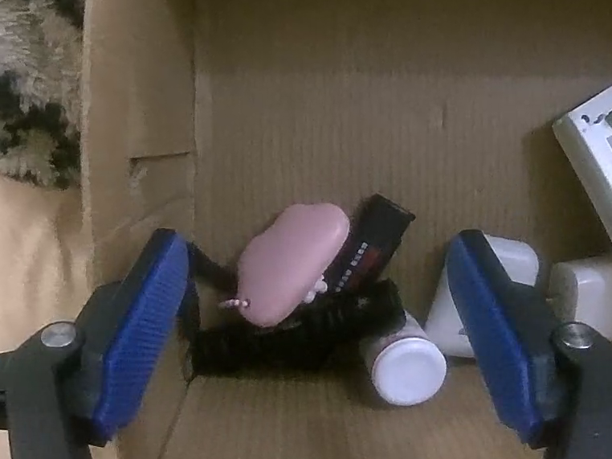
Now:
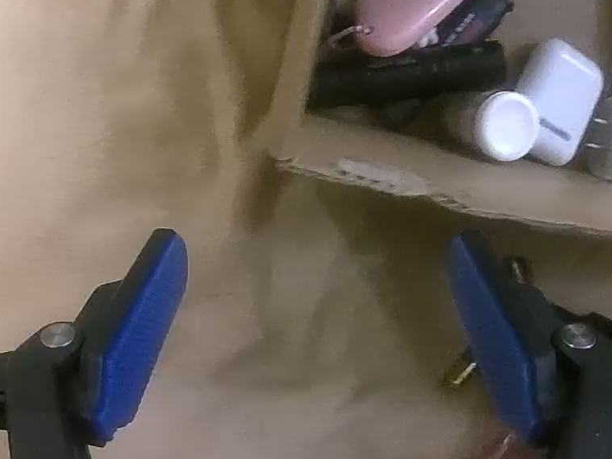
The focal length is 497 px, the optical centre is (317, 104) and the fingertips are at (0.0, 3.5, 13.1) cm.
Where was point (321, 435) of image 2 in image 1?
out of view
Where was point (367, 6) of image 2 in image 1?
[245, 269]
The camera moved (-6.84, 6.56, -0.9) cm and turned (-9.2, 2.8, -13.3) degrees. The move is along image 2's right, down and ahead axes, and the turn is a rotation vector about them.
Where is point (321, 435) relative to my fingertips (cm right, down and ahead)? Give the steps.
Same point in image 1: out of view, so can't triangulate
Estimated depth ≈ 17.7 cm
Right of the camera ≈ 0.2 cm
Down from the camera ≈ 14.0 cm
From the fingertips = (right, down, depth) − fingertips = (0.2, 14.0, 17.7) − (0.0, 3.5, 13.1) = (0.2, 10.5, 4.6) cm
Between the fingers? no
